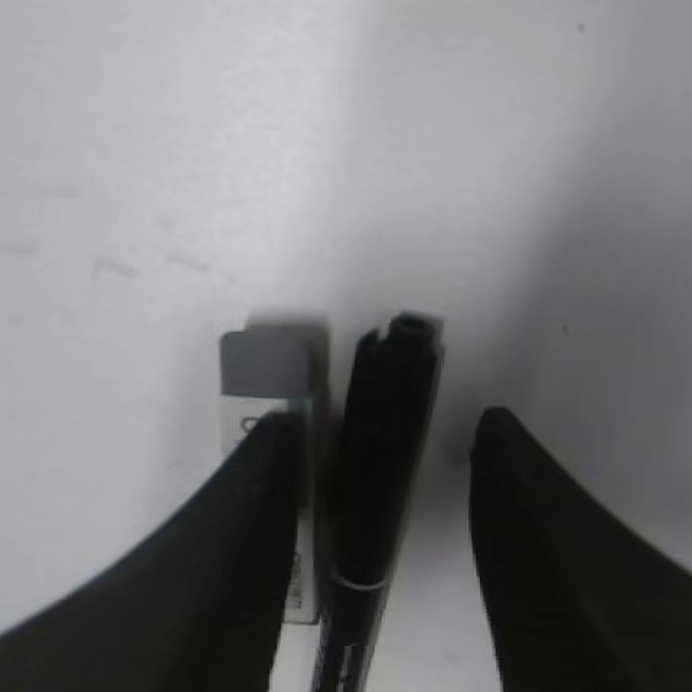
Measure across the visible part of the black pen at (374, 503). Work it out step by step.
Real size ≈ 1.2 cm
Opposite edges: (333, 495), (406, 510)
Apparent size = √((406 − 333)² + (510 − 495)²) = 75 px
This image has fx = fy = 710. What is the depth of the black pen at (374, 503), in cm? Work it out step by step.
Depth = focal length × real size ÷ apparent size = 710 × 1.2 ÷ 75 = 11.4 cm
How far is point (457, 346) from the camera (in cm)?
10.8
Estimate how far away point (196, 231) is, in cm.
10.3
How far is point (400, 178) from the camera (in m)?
0.10
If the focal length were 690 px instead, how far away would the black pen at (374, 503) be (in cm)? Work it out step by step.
Depth = focal length × real size ÷ apparent size = 690 × 1.2 ÷ 75 = 11.0 cm
